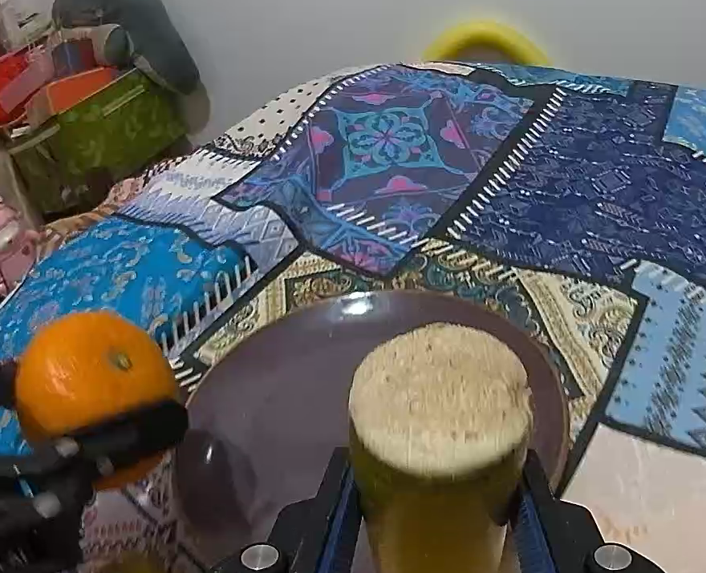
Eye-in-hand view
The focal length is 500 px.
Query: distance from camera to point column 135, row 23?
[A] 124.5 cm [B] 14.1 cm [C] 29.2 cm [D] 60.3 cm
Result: A
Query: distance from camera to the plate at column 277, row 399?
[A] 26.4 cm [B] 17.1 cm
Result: A
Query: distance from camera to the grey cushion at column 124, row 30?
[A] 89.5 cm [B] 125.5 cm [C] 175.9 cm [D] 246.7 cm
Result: B
